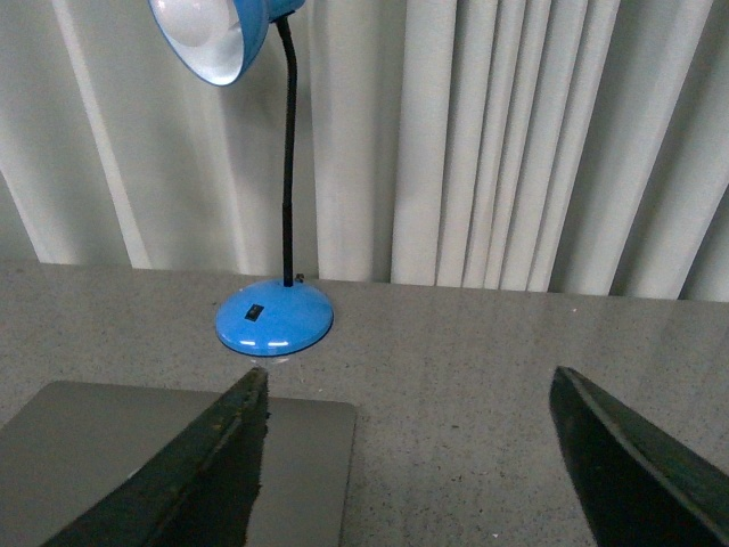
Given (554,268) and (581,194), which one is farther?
(554,268)

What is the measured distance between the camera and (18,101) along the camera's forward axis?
55.7 cm

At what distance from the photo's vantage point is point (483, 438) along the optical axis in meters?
0.405

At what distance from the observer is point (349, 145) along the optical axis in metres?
0.531

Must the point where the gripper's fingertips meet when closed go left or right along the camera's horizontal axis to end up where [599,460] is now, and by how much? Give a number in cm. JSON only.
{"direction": "right", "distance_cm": 3.6}

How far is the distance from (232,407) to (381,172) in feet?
1.716

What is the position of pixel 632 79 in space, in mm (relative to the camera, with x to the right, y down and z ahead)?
(288, -216, 484)

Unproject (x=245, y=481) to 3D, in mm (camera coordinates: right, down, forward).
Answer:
(-24, 40, 90)

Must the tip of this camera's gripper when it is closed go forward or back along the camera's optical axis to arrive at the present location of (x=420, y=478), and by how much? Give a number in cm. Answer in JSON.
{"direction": "forward", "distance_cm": 26.9}

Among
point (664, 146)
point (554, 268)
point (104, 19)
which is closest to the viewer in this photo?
point (104, 19)

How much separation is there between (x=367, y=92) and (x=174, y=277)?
1.204 feet

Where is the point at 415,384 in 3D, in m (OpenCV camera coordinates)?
(0.051, 0.108, 0.462)

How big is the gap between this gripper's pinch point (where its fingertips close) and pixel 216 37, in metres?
0.362

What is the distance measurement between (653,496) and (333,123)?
49.9cm

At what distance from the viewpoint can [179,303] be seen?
585 millimetres

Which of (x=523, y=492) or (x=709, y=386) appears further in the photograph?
(x=709, y=386)

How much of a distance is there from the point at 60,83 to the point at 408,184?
45.2 cm

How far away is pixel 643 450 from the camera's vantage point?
7.3 centimetres

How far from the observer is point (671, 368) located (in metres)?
0.487

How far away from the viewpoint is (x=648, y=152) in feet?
1.639

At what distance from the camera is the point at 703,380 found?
0.472 metres

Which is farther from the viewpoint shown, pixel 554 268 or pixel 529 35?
pixel 554 268

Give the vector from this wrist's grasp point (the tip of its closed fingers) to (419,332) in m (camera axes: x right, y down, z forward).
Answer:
(0.056, 0.040, 0.437)

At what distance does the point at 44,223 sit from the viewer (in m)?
0.639

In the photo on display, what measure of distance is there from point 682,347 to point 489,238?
253 mm

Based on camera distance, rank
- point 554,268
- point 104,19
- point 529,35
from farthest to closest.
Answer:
point 554,268
point 104,19
point 529,35

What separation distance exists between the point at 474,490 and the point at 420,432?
69 mm
